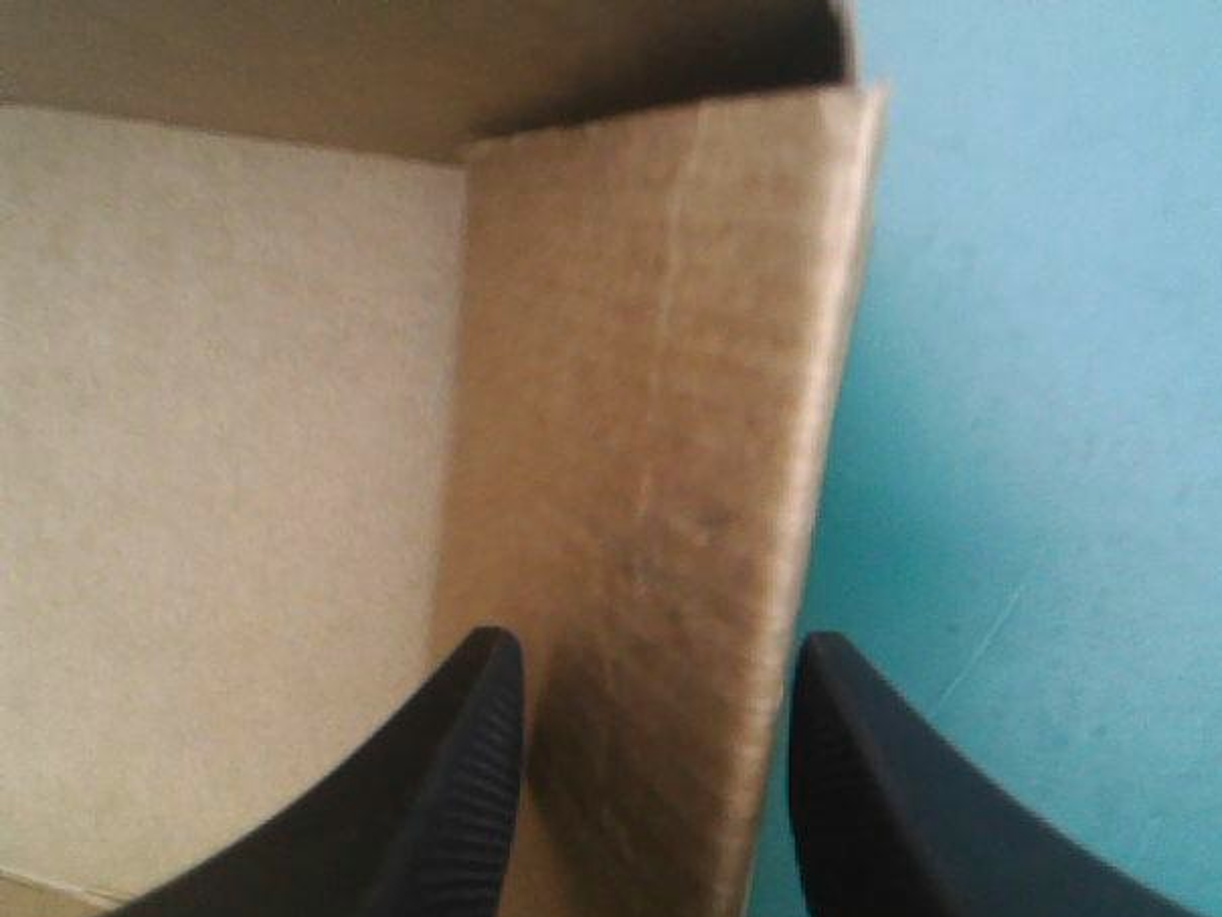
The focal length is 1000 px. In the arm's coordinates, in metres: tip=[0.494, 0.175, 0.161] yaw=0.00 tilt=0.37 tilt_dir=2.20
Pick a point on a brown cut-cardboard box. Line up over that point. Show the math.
Brown cut-cardboard box: at (425, 318)
Where the gripper would land: (734, 579)
Error right in the image ≈ -0.064 m
Error up in the image ≈ 0.049 m
Image right, in the arm's axes = (cos(yaw), sin(yaw)) = (cos(0.00), sin(0.00)) = (1.000, 0.000)
Image up, in the arm's axes = (-sin(yaw), cos(yaw)) = (0.000, 1.000)
Move = error right * image right + error up * image up = -0.064 * (1.000, 0.000) + 0.049 * (0.000, 1.000) = (-0.064, 0.049) m
Target = tip + move = (0.494, 0.175) + (-0.064, 0.049) = (0.430, 0.224) m
Distance to move = sqrt((-0.064)^2 + 0.049^2) = 0.081 m
Lined up to begin with (within 0.02 m)? 0.081 >= 0.02, so no
